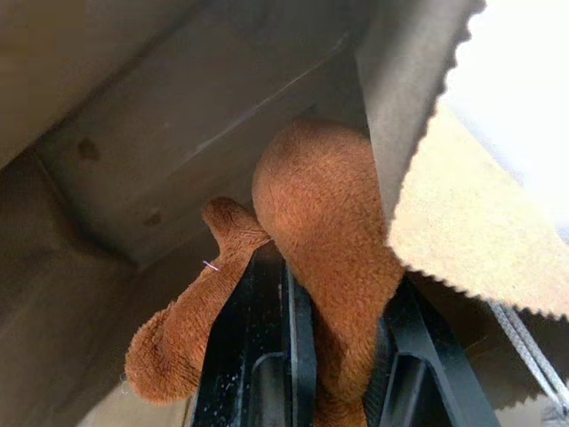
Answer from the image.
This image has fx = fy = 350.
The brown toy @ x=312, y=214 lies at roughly 7 centimetres from the camera.
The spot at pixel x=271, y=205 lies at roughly 8 centimetres from the camera.
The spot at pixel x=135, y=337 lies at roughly 10 centimetres from the camera.
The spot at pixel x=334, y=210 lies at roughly 7 centimetres from the camera.
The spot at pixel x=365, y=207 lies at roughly 6 centimetres from the camera.
